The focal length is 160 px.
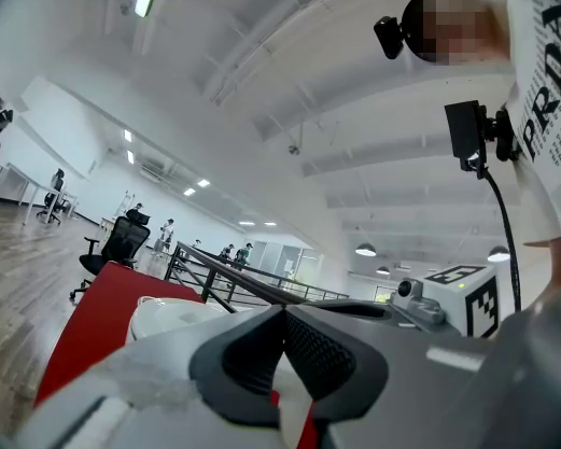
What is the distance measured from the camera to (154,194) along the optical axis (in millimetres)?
4591

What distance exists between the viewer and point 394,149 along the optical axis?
94.30 inches

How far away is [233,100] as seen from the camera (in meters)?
2.334

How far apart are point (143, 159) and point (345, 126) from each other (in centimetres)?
578.1

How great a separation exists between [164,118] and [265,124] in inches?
67.83

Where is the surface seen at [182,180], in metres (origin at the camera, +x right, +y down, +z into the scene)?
(-3.337, -1.509, 4.953)

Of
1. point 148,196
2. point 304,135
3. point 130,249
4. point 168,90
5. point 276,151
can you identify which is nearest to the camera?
point 130,249

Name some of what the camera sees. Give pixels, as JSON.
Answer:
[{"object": "white kettle", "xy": [170, 316]}]

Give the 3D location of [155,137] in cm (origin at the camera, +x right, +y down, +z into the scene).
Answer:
(-173.1, -121.5, 176.6)

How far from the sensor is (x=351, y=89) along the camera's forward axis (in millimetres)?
1730

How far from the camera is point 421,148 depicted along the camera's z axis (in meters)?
2.088

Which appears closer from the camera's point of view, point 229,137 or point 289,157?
point 229,137

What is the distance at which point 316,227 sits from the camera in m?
4.386

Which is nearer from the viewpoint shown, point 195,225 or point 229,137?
point 229,137

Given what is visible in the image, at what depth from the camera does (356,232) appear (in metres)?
5.117

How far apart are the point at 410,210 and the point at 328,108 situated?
3.288 metres

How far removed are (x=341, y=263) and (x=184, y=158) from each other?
5517mm

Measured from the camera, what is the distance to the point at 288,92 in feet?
6.604
